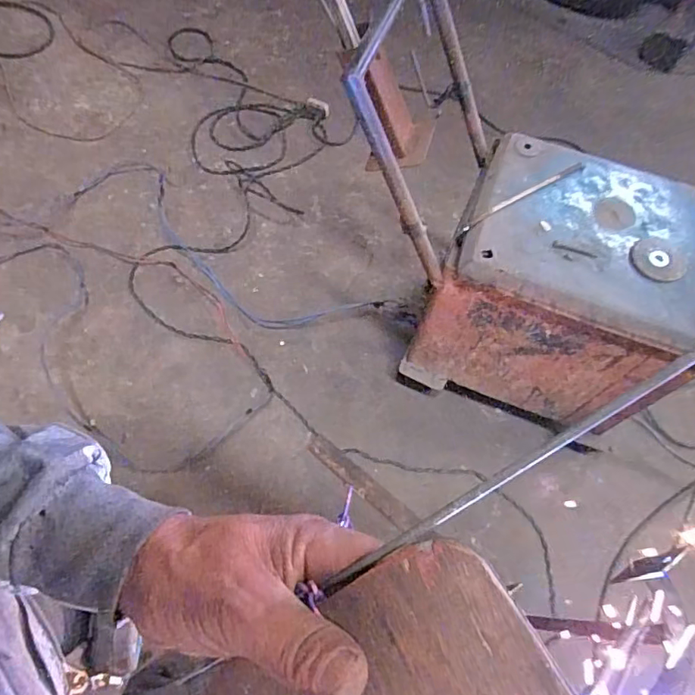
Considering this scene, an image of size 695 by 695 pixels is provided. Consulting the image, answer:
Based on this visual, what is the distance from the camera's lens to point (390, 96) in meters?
1.009

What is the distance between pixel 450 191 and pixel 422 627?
163.8 centimetres

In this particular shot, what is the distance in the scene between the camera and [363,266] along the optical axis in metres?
1.616

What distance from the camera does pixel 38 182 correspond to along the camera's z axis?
169.8 cm

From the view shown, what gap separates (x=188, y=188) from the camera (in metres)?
1.724

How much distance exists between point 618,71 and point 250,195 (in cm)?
160.8

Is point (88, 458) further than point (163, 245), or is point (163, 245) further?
point (163, 245)

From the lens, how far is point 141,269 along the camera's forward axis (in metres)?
1.578

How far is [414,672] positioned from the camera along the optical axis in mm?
200

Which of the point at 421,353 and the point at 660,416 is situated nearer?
the point at 421,353

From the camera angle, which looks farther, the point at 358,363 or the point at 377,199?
the point at 377,199

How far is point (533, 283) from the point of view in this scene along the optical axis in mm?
910

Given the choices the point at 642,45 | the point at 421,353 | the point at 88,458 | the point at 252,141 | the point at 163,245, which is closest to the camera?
the point at 88,458

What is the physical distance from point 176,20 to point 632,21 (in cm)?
182.2

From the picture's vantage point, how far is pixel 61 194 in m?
1.670

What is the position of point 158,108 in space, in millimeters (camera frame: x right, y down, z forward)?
(-686, -867, 1908)

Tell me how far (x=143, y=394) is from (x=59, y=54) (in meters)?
1.472

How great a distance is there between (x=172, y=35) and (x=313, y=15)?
0.547m

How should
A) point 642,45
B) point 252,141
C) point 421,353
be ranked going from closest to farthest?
point 421,353 < point 252,141 < point 642,45

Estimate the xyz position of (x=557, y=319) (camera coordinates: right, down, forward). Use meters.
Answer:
(0.382, -0.050, 0.957)

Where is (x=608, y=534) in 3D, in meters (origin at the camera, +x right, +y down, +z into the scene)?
(0.637, 0.456, 1.282)

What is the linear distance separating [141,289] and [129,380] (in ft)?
0.959

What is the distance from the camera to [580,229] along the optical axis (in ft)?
3.190
